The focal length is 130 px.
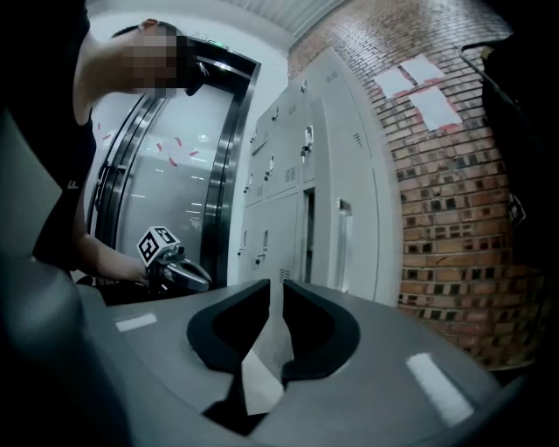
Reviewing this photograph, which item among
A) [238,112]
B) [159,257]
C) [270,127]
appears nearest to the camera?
[159,257]

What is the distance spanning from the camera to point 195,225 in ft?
3.340

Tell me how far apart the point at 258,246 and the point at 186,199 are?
0.802m

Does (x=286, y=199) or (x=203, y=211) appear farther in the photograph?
(x=203, y=211)

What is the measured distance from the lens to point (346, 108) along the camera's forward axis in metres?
0.363

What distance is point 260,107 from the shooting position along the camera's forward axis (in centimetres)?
129.3

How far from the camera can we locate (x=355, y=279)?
0.300 meters

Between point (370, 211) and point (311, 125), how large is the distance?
478 mm

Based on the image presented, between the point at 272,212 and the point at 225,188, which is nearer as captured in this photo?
the point at 272,212

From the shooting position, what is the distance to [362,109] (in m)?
0.312

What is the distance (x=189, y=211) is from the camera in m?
1.004

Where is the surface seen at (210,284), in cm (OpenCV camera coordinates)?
(-17.2, 15.7, 28.5)

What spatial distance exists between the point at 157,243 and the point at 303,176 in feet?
1.721

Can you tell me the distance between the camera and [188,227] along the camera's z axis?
0.985 m

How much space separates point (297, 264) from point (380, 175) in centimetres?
39.0

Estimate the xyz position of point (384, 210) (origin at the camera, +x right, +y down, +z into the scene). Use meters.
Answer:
(0.250, -0.023, 0.266)

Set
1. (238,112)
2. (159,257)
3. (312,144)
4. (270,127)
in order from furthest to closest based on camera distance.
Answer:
(238,112), (270,127), (312,144), (159,257)

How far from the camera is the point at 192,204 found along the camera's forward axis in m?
1.025

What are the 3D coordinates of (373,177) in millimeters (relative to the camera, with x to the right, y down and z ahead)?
(244, -112, 293)

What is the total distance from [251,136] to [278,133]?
572mm

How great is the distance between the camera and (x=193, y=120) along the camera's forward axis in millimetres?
1072

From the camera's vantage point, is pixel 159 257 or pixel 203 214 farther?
pixel 203 214

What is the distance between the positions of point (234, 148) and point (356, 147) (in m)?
1.107
